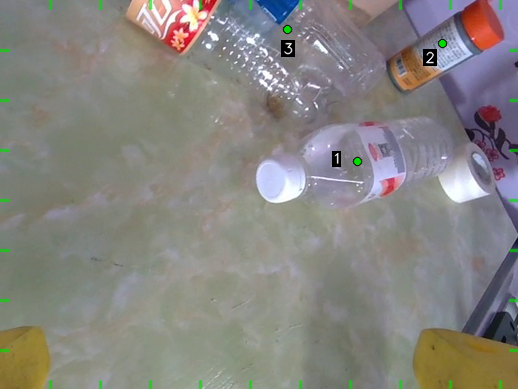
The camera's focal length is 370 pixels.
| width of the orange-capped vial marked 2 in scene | 4.7 cm |
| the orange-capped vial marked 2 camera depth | 40.4 cm |
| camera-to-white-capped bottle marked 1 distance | 26.4 cm |
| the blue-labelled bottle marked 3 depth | 29.1 cm |
